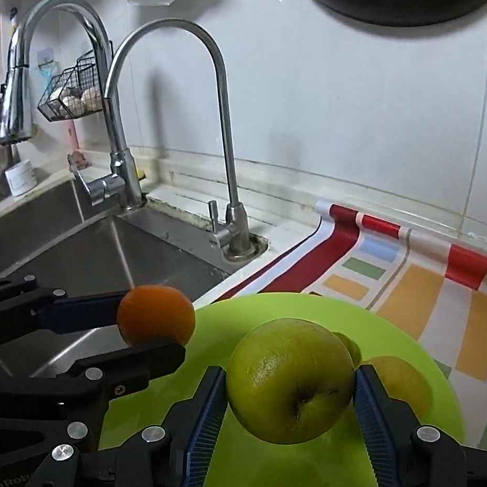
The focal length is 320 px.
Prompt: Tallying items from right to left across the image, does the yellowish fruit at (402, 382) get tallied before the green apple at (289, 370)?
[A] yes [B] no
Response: A

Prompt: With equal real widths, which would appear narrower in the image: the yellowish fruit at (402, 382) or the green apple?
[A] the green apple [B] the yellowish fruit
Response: B

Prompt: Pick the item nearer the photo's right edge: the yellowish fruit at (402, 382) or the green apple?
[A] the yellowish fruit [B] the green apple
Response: A

